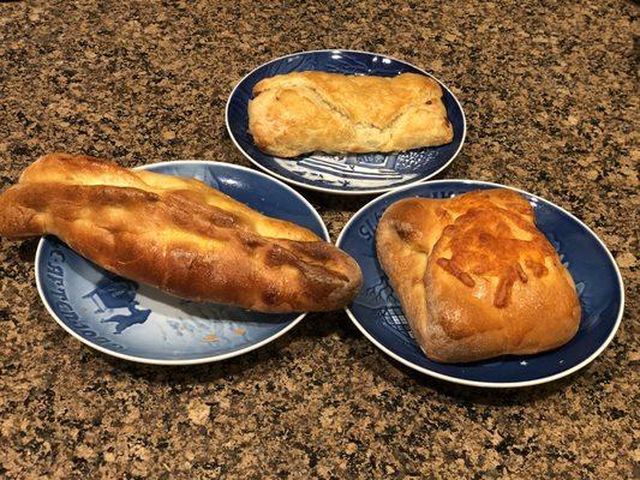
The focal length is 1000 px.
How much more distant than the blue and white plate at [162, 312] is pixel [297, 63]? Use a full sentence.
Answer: The front-to-back separation from the blue and white plate at [162, 312] back to pixel [297, 63] is 0.196 m.
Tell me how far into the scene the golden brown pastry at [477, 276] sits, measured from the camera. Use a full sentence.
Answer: Measured from the camera, the golden brown pastry at [477, 276] is 0.582 m away.
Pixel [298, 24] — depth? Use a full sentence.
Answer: The camera depth at pixel [298, 24] is 0.900 m.
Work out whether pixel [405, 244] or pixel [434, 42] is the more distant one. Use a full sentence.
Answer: Between pixel [405, 244] and pixel [434, 42], the greater distance from the camera belongs to pixel [434, 42].
